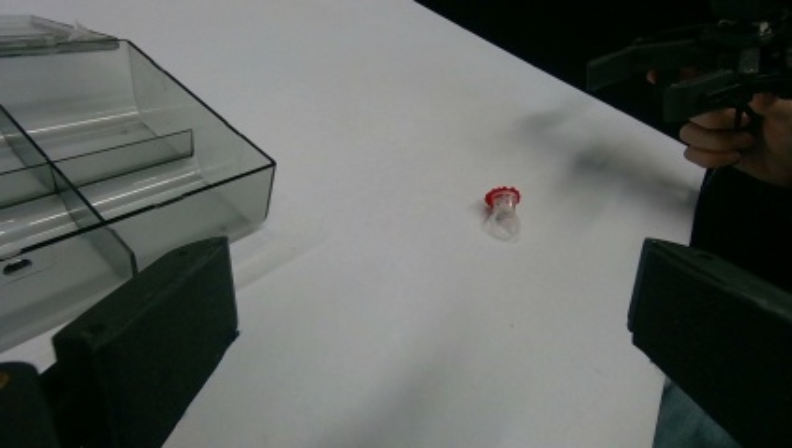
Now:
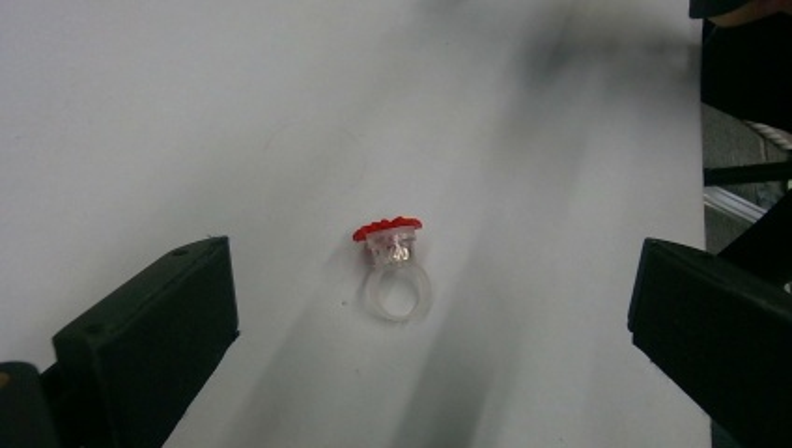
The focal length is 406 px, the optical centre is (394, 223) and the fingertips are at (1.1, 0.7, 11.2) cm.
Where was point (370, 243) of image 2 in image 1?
[495, 198]
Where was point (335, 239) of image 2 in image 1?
[473, 199]
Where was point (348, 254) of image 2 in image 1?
[479, 207]
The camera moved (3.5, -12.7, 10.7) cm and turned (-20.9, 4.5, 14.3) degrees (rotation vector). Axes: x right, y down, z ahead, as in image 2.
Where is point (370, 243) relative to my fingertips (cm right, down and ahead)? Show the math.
In image 1: (495, 198)
Lens distortion: small
Without the rotation = (495, 198) rotated by (20.9, -4.5, -14.3) degrees = (441, 18)
Disparity in y = 18 - 243 = -225 px
Pixels from centre = 18 - 223 = -205 px
Depth = (focal length * move down - pixels from centre * move ahead) / disparity = (406 * (-12.7) - (-205) * 10.7) / (-225) = (-5156.2 - (-2193.5)) / (-225) = -2962.7 / (-225) = 13.2 cm
Right of the camera = (x - centre x) * depth / focal length = (370 - 394) * 13.2 / 406 = -0.8 cm
Down from the camera = (y - centre y) * depth / focal length = (243 - 223) * 13.2 / 406 = 0.7 cm
From the fingertips = (right, down, depth) - fingertips = (-0.8, 0.7, 13.2) - (1.1, 0.7, 11.2) = (-1.9, 0.0, 2.0) cm
Is that point where the fingertips would close? no
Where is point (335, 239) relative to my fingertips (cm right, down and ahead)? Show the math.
In image 1: (473, 199)
Lens distortion: small
Without the rotation = (473, 199) rotated by (20.9, -4.5, -14.3) degrees = (418, 25)
Disparity in y = 25 - 239 = -214 px
Pixels from centre = 25 - 223 = -198 px
Depth = (focal length * move down - pixels from centre * move ahead) / disparity = (406 * (-12.7) - (-198) * 10.7) / (-214) = (-5156.2 - (-2118.6)) / (-214) = -3037.6 / (-214) = 14.2 cm
Right of the camera = (x - centre x) * depth / focal length = (335 - 394) * 14.2 / 406 = -2.1 cm
Down from the camera = (y - centre y) * depth / focal length = (239 - 223) * 14.2 / 406 = 0.6 cm
From the fingertips = (right, down, depth) - fingertips = (-2.1, 0.6, 14.2) - (1.1, 0.7, 11.2) = (-3.2, -0.1, 3.0) cm
Is that point where the fingertips would close? no
